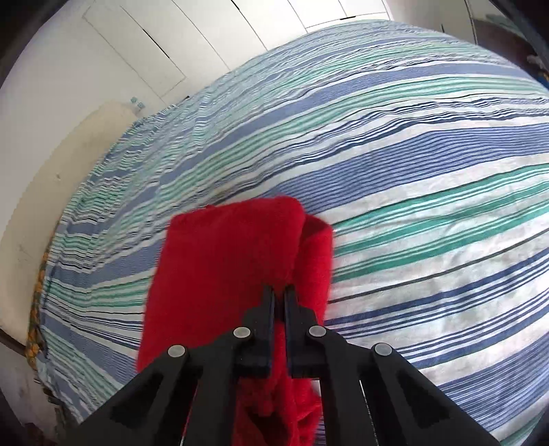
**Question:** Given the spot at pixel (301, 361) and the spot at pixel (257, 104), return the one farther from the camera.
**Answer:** The spot at pixel (257, 104)

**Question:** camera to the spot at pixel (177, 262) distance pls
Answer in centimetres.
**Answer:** Approx. 19.2 centimeters

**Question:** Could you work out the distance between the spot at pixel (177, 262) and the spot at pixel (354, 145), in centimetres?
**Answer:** Approx. 22.1 centimeters

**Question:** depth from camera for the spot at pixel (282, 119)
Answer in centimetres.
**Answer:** Approx. 31.0 centimeters

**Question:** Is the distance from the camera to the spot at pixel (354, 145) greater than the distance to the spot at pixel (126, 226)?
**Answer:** No

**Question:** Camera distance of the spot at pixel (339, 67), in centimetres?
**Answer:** Approx. 33.4 centimeters

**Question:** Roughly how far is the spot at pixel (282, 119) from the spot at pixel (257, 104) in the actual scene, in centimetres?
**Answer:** Approx. 14.5 centimeters

